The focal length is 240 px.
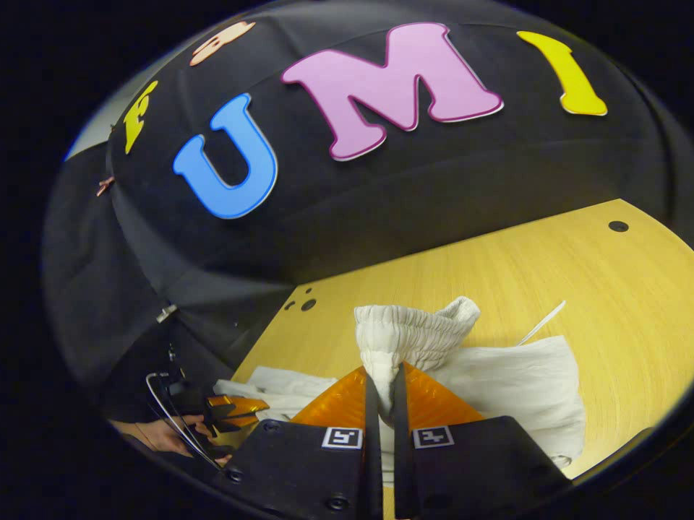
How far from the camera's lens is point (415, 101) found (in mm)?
318

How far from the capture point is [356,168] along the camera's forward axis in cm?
44.6

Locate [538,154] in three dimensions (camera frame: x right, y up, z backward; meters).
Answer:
(0.399, 0.264, -0.323)

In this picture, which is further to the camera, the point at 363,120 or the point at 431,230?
the point at 431,230

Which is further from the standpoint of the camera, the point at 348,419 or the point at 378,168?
the point at 378,168

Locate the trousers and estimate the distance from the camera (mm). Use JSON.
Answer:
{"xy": [522, 390], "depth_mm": 158}

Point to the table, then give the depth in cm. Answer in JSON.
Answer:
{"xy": [565, 267], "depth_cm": 28.1}

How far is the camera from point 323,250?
2.005 ft

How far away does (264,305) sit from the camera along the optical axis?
2.501ft

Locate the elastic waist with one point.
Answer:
(413, 332)

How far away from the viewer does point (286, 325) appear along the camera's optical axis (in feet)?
1.91

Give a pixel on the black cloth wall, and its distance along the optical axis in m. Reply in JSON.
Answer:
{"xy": [421, 180], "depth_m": 0.443}

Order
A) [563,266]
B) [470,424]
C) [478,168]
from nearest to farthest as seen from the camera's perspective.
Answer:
1. [470,424]
2. [563,266]
3. [478,168]

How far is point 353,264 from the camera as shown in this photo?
0.63 m

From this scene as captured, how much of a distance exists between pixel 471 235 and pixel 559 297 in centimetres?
30.9

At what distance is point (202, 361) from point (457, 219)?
883mm

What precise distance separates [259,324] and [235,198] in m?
0.53

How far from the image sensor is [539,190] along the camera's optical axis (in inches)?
15.09

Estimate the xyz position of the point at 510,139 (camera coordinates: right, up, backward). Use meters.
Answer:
(0.317, 0.282, -0.322)

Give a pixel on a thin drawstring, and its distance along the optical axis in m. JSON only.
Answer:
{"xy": [543, 321], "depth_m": 0.227}

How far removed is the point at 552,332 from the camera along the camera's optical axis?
0.20m

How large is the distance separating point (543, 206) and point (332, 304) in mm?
610
